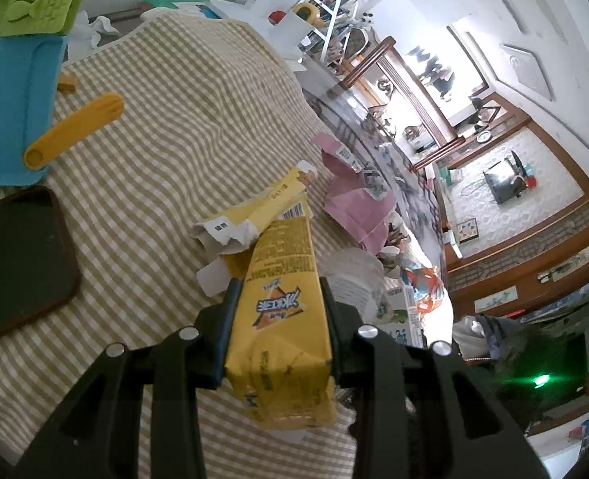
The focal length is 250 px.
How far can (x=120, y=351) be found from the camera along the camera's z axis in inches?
2.44

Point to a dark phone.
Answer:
[6, 263]

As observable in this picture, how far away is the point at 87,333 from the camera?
0.351 feet

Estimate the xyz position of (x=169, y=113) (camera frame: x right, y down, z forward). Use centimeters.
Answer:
(-11.8, -11.9, 19.7)

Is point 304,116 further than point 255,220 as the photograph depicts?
Yes

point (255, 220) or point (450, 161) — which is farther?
point (450, 161)

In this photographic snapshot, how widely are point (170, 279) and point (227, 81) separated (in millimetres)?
215

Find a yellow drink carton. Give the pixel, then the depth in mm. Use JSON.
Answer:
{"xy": [281, 284], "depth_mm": 107}

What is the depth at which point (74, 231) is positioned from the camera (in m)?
0.12

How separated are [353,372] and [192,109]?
9.98 inches

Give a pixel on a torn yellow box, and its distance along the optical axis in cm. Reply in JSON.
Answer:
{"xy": [257, 214], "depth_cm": 16.2}

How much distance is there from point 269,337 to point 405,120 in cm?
82.4

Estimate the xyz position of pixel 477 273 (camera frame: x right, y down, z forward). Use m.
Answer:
(1.935, 0.399, 2.152)

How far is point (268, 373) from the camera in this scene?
0.07 metres

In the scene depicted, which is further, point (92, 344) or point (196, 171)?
point (196, 171)

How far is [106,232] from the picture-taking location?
13.5 cm

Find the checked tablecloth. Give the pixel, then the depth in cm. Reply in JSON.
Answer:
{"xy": [150, 136], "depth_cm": 17.9}

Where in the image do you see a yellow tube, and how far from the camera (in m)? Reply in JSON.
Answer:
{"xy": [76, 128], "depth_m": 0.102}

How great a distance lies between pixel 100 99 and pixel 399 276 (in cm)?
35.4

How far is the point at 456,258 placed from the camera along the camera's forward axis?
2421 mm

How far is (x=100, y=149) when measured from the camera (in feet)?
0.48

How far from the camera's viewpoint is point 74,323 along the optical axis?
0.10m
